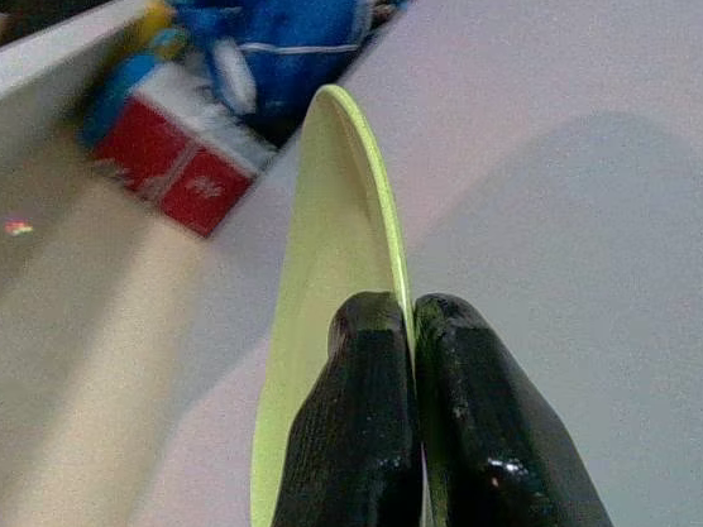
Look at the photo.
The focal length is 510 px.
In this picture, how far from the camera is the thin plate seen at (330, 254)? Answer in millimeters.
Roughly 211 mm.
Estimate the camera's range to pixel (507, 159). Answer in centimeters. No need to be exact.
26 cm or so.
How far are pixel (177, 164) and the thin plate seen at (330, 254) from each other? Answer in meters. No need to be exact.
Roughly 0.64 m.
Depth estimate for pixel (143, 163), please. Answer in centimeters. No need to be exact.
Roughly 79 cm from the viewpoint.
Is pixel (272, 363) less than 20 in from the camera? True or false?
true
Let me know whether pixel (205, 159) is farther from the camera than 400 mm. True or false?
true
